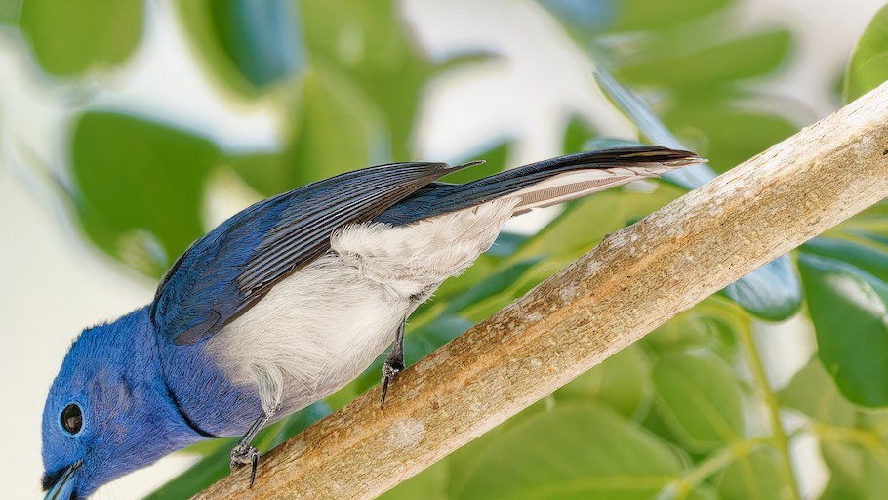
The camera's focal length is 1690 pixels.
From the viewpoint of this photo, the surface at (384, 405) is 32.2 cm away.
Of the surface at (342, 437) and the surface at (676, 68), the one in front from the camera's view is the surface at (342, 437).
The z-distance from the camera to the blue bird seen at (287, 311) is 35.0 cm.
The surface at (363, 448) appears at a camera distance of 32.1 cm.
The Euclidean distance from the blue bird seen at (287, 311) to the surface at (342, 437) measures 3.9 cm.
The estimated distance from the surface at (363, 448) to the surface at (384, 405) is 0.9 cm.
